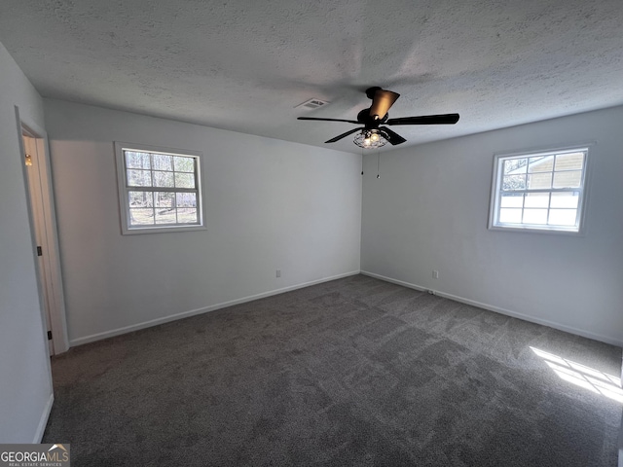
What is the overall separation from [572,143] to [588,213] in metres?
0.83

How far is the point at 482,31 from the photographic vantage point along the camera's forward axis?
1.47 meters

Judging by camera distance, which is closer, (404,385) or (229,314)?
(404,385)

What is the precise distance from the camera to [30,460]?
1.38 metres

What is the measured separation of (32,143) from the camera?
231 cm

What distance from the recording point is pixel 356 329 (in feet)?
10.0

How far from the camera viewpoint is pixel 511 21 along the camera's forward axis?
1387 mm

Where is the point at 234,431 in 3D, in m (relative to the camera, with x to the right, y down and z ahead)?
(-0.53, 1.36, 1.69)

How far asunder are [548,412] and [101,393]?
3524 millimetres

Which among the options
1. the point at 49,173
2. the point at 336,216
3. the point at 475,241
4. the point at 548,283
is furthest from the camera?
the point at 336,216

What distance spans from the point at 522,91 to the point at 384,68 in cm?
143

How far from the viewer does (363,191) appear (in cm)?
532

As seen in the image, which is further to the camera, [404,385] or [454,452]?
[404,385]

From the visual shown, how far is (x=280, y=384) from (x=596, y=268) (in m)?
3.66

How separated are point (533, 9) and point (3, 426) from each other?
3421mm

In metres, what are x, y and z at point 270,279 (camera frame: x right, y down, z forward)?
(-0.71, 0.79, 4.18)

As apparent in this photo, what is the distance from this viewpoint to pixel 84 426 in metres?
1.71

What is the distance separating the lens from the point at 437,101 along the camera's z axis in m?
2.48

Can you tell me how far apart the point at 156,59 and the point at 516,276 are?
462 cm

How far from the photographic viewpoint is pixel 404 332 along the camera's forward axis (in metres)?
2.99

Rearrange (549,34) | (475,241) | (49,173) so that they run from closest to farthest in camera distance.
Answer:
(549,34)
(49,173)
(475,241)

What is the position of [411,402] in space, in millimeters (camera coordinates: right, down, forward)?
(792, 1340, 1946)

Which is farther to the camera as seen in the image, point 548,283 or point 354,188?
point 354,188
